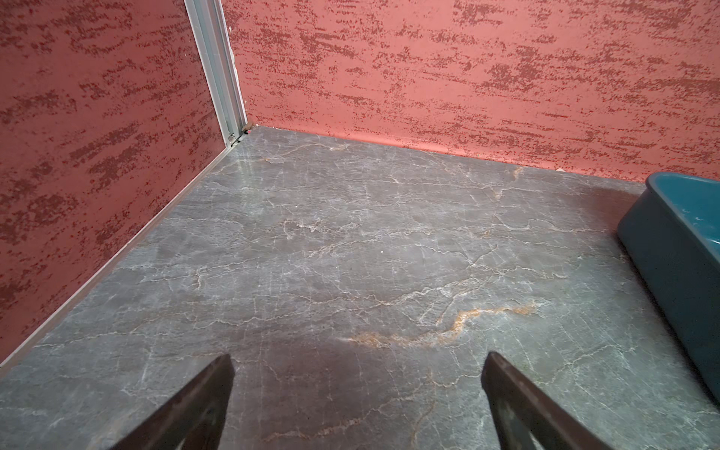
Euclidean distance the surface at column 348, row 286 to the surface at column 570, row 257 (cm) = 23.4
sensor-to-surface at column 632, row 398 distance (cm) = 17.7
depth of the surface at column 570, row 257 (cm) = 26.3
